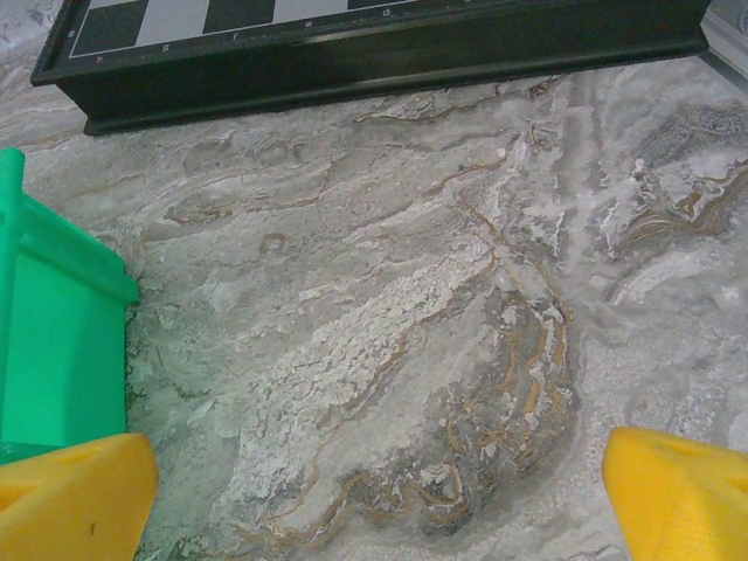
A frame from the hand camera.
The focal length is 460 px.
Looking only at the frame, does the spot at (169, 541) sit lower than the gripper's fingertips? yes
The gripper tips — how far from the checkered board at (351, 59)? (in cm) approximately 21.2 cm
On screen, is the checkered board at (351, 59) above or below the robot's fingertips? above
